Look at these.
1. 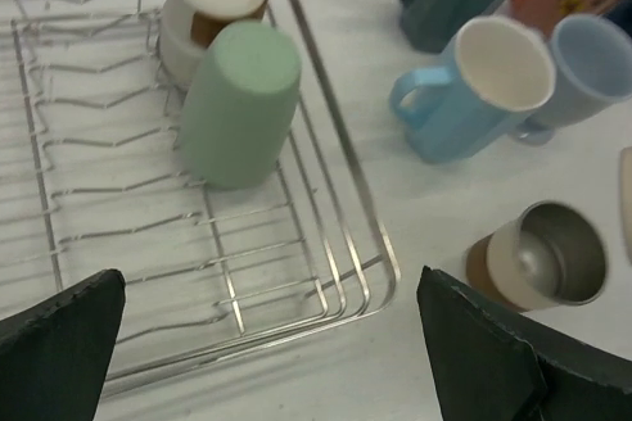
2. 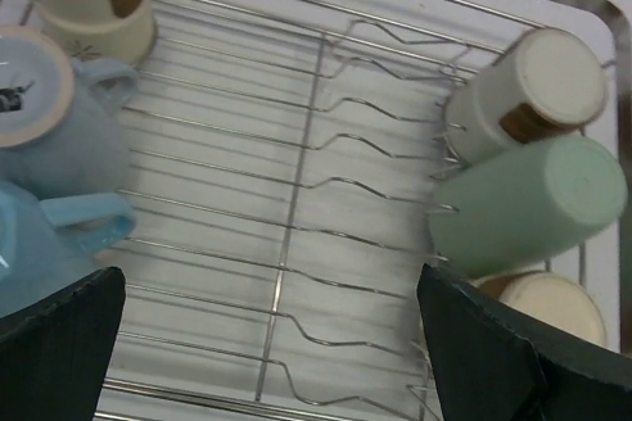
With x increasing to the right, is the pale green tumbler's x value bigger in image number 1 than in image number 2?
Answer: no
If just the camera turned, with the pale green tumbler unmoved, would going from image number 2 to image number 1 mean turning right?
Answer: yes
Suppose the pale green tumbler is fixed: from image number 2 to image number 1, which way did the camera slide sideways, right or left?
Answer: right
